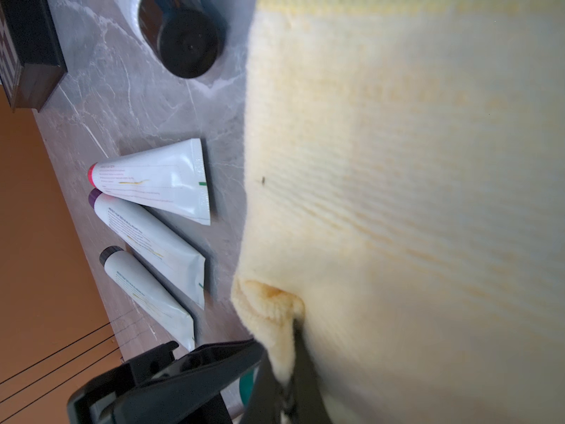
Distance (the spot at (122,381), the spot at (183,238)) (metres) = 0.09
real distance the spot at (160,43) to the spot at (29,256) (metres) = 0.74
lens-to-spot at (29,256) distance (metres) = 0.56
